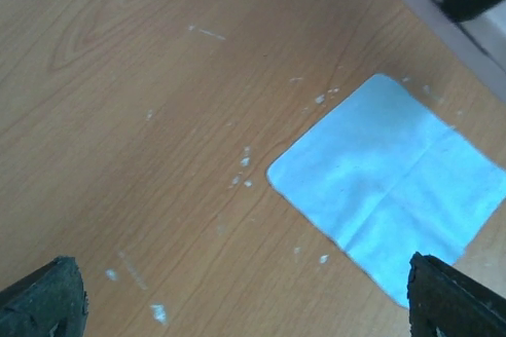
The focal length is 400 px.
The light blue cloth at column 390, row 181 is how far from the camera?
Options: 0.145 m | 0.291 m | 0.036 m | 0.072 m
0.291 m
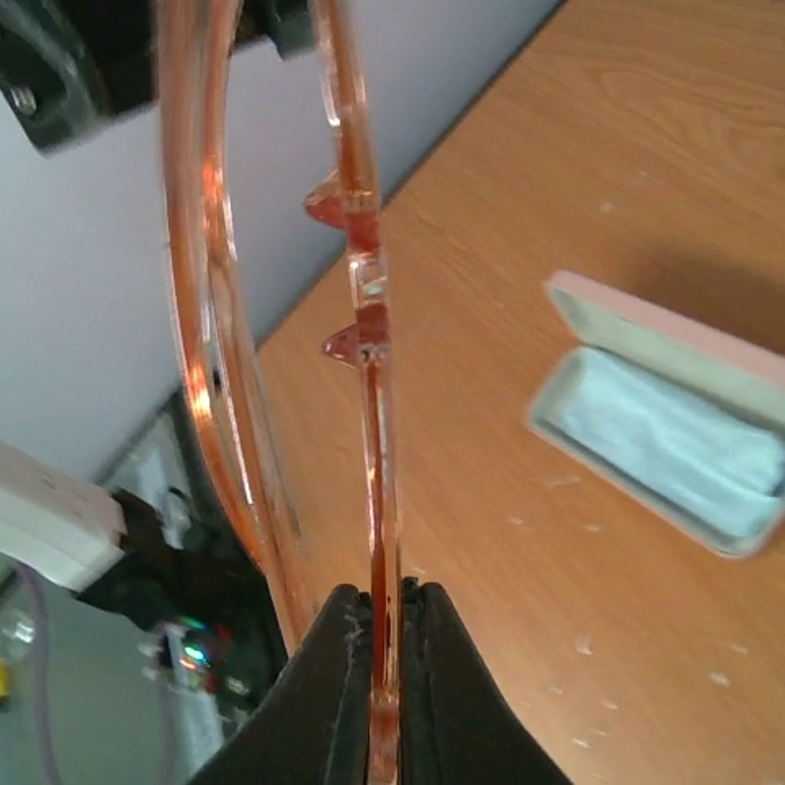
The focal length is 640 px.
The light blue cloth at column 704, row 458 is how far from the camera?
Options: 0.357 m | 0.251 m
0.357 m
